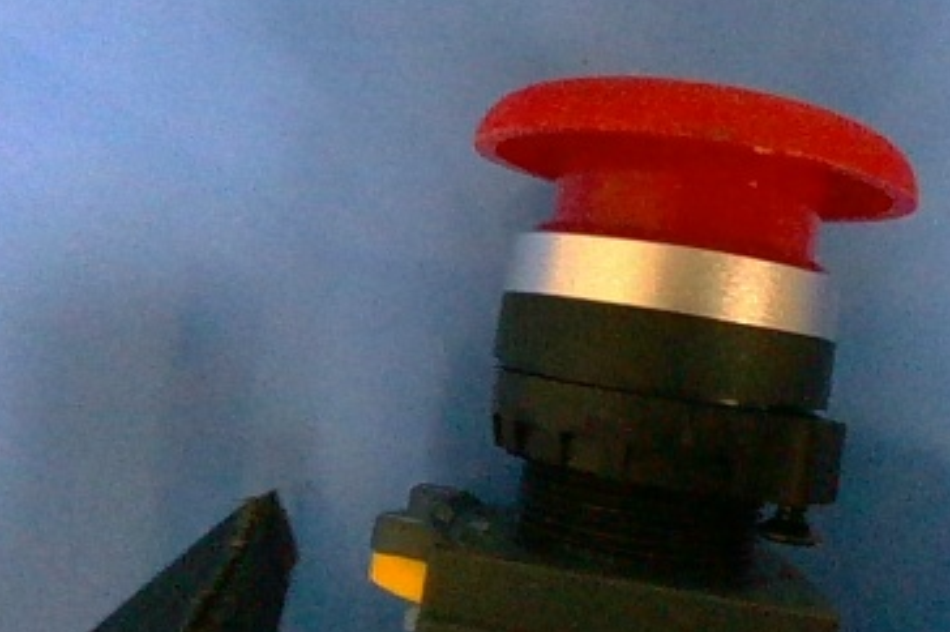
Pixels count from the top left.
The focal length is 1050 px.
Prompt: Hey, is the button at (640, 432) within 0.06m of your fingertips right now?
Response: yep

